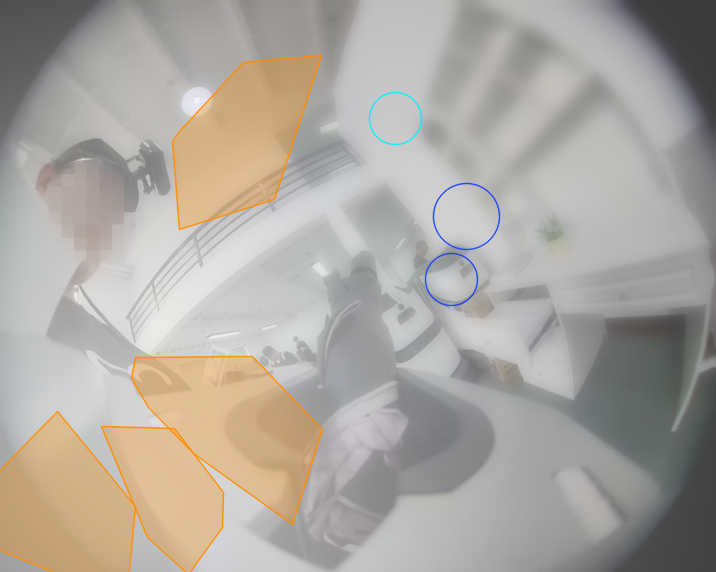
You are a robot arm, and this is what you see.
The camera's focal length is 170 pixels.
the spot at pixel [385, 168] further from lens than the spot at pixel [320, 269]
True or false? False.
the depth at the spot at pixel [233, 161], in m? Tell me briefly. Its depth is about 2.47m.
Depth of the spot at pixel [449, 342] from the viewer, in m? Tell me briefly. It's 1.28m away.
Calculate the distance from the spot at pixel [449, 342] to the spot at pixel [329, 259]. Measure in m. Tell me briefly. Just about 3.62m.
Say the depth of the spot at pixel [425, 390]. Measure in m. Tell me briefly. Depth: 0.08m.
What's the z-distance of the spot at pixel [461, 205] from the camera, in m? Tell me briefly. The camera is 1.35m from the spot at pixel [461, 205].
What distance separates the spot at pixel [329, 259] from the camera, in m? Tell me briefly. Estimated at 4.35m.
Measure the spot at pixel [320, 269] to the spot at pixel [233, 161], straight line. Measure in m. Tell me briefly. Looks like 3.00m.
